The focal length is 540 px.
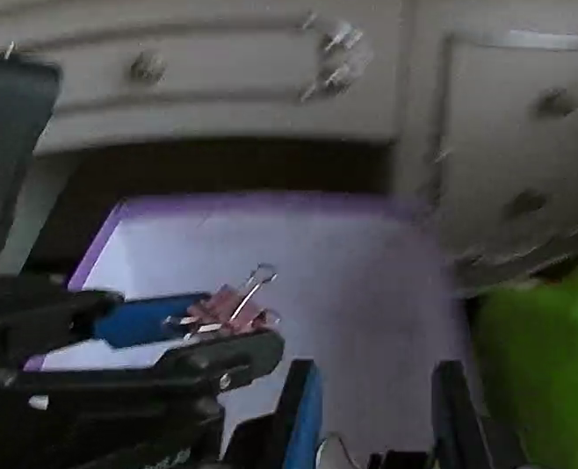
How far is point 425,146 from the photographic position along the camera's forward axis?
0.477 m

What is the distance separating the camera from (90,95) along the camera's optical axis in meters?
0.468

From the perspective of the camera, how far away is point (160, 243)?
1.341 feet

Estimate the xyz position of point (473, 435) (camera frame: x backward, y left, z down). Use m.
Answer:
(-0.088, -0.032, 0.036)

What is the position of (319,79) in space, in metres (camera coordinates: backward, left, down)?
(-0.454, -0.024, -0.134)

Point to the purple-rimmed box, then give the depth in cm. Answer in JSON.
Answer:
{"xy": [456, 337], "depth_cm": 29.4}

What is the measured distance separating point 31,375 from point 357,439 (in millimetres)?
275

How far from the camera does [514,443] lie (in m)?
0.084

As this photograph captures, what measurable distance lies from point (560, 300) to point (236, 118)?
320mm

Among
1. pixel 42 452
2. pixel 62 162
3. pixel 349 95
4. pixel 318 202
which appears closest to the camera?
pixel 42 452

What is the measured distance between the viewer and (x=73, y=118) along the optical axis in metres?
0.480

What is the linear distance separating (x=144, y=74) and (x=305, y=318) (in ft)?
0.834

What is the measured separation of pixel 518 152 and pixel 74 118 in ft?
1.388

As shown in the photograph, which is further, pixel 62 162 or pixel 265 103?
pixel 62 162

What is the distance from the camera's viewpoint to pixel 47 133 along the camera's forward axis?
487 millimetres

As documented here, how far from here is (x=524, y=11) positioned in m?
0.389

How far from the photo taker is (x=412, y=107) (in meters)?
0.458

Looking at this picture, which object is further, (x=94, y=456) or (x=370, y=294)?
(x=370, y=294)
